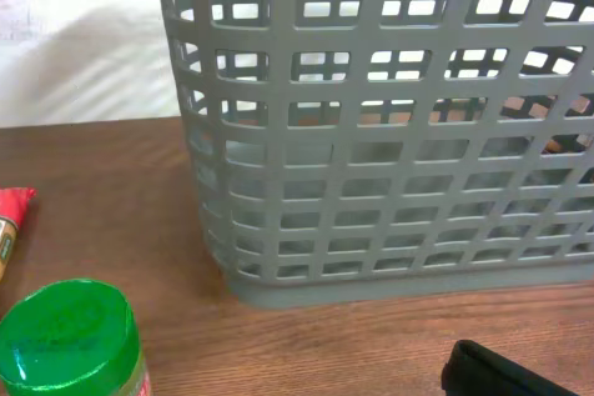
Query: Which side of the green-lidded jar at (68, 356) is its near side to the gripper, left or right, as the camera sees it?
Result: right
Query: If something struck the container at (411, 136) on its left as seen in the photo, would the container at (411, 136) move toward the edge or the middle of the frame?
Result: the edge
